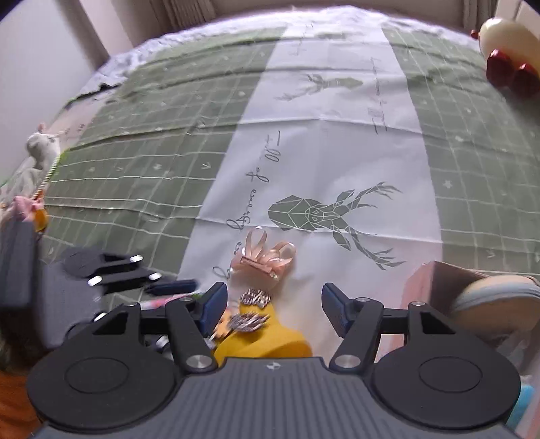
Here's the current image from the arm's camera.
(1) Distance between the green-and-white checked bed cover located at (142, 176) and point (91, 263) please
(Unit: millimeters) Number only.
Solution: 227
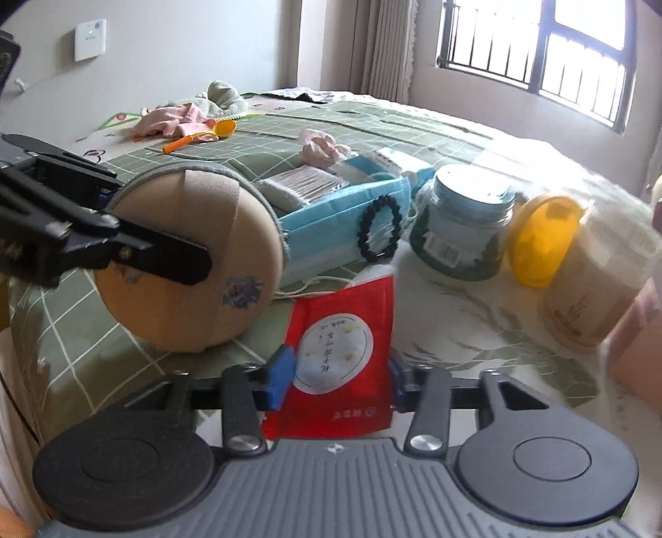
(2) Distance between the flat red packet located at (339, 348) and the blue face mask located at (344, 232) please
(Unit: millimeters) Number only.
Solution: 110
